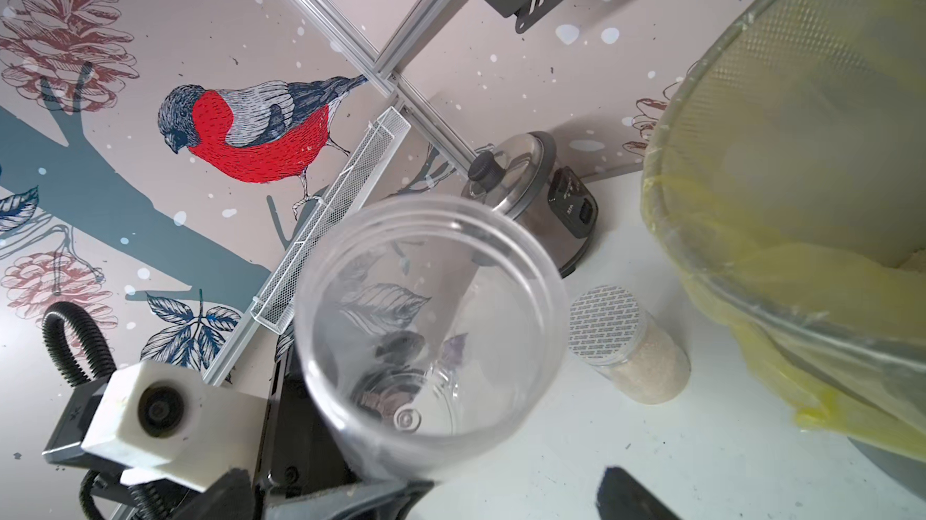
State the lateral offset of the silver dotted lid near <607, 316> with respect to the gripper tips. Right 18.9 centimetres.
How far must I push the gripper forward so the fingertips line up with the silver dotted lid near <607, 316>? 25.7 centimetres.
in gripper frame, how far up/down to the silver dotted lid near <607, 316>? Down 10.5 centimetres.
